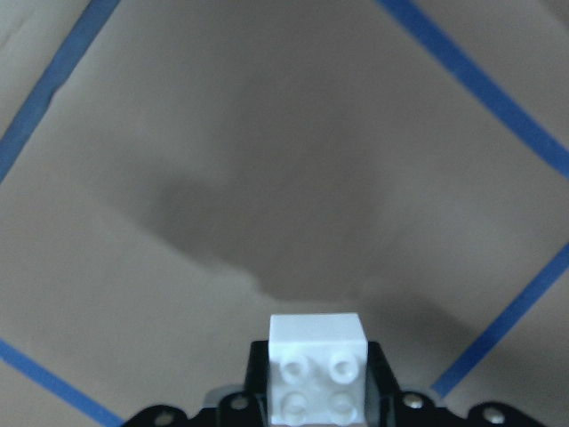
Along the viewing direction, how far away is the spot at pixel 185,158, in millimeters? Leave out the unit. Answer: 195
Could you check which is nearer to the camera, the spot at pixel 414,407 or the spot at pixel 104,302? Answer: spot at pixel 414,407
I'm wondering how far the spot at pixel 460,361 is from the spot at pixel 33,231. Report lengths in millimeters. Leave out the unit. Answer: 228
